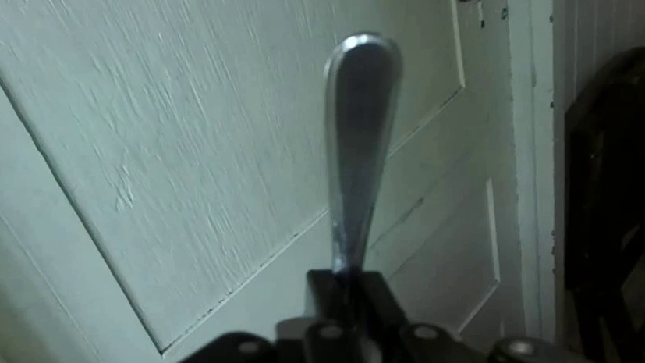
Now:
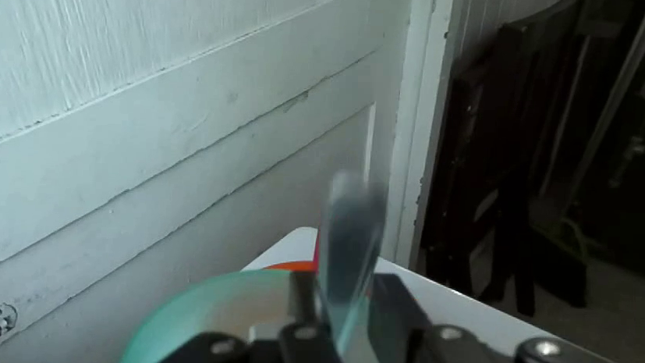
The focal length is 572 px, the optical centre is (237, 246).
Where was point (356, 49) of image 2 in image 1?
[463, 144]
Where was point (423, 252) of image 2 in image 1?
[570, 294]
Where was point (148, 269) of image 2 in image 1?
out of view
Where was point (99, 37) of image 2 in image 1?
[245, 234]
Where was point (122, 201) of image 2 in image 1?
hidden
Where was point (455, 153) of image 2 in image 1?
[586, 199]
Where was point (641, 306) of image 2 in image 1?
out of view
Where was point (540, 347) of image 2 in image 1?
on the gripper
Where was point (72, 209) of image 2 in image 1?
hidden
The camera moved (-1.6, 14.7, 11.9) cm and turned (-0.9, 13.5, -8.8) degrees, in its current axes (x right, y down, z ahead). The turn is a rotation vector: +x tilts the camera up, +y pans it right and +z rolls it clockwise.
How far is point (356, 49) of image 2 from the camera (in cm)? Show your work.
In image 1: (463, 144)
Lens distortion: small
Corrected for the turn = (463, 144) rotated by (0.9, -13.5, 8.8) degrees = (331, 165)
Shift in y = 165 − 49 = 116 px
Pixels from centre = 165 − 246 = -81 px
Depth = (focal length × move down − pixels from centre × move ahead) / shift = (572 × 14.7 − (-81) × 11.9) / 116 = (8408.4 − (-963.9)) / 116 = 9372.3 / 116 = 80.8 cm
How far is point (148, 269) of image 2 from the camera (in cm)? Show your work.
In image 1: out of view, so can't triangulate
Depth ≈ 65.9 cm
